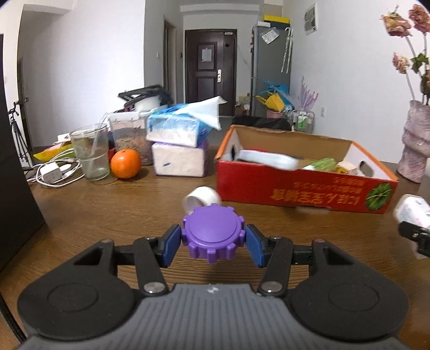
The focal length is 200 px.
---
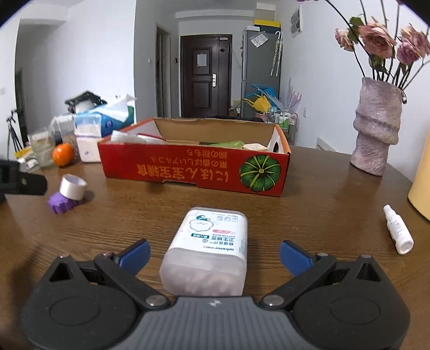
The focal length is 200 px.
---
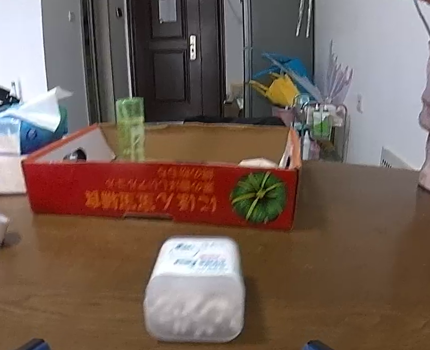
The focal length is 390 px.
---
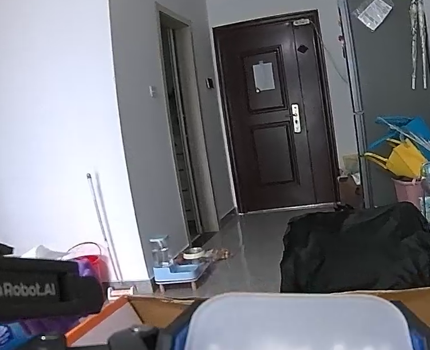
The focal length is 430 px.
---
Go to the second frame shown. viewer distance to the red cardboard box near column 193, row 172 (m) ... 0.3
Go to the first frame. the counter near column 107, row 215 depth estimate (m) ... 0.3
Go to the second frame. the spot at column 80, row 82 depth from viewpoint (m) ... 2.1
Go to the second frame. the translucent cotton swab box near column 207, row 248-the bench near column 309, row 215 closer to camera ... translucent cotton swab box
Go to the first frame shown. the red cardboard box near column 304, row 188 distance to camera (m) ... 0.3
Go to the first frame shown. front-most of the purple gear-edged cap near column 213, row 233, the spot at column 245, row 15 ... purple gear-edged cap near column 213, row 233
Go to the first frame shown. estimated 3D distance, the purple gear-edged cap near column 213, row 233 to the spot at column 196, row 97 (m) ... 4.6
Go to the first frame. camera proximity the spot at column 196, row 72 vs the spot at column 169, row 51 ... spot at column 169, row 51
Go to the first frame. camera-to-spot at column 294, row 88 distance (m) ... 2.3
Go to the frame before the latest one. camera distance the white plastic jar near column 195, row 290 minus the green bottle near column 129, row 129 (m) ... -0.2
